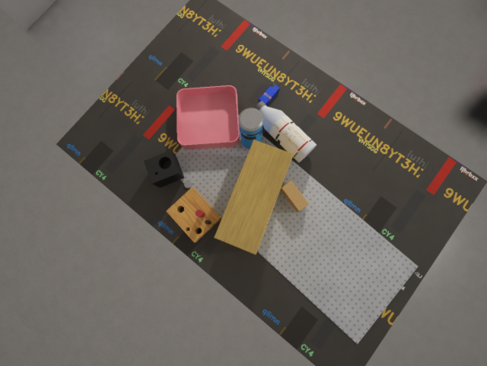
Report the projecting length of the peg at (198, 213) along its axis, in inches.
1.5 inches
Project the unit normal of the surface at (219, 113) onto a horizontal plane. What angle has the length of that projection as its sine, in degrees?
0°
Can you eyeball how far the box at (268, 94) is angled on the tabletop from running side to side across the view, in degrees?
50°
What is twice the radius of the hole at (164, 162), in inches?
1.2 inches
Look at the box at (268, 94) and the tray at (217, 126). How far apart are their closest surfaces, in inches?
2.2 inches
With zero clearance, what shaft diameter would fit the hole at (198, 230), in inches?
0.6 inches
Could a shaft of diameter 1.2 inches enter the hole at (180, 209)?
nope
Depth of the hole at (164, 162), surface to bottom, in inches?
1.3 inches
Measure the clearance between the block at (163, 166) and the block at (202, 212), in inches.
1.5 inches
